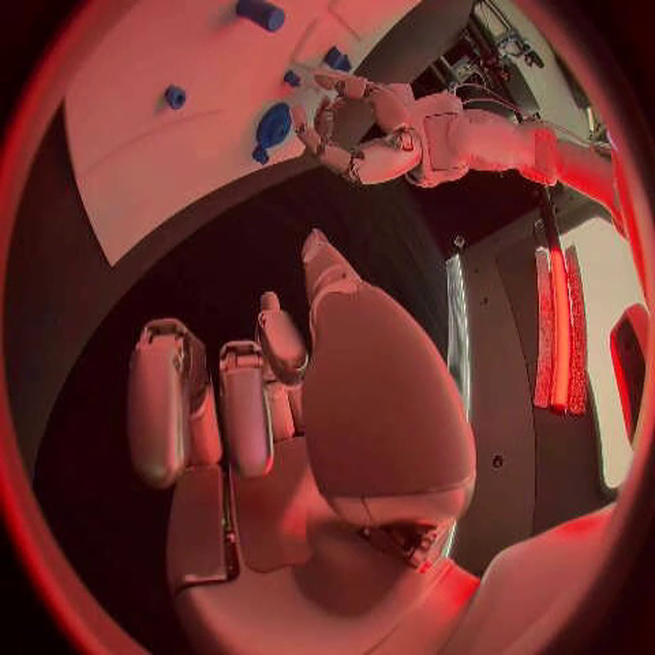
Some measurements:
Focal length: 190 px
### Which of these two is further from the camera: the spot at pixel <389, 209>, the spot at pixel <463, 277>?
In terms of distance to the camera, between the spot at pixel <389, 209> and the spot at pixel <463, 277> the larger belongs to the spot at pixel <463, 277>.

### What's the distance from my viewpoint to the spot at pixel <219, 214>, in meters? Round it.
The camera sees the spot at pixel <219, 214> at a depth of 0.3 meters.

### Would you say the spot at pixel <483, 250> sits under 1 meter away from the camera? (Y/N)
N.

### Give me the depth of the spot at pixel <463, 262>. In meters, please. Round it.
The depth at the spot at pixel <463, 262> is 1.9 meters.

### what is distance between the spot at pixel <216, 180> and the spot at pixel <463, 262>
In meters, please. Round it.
The segment joining the spot at pixel <216, 180> and the spot at pixel <463, 262> has a length of 2.7 meters.

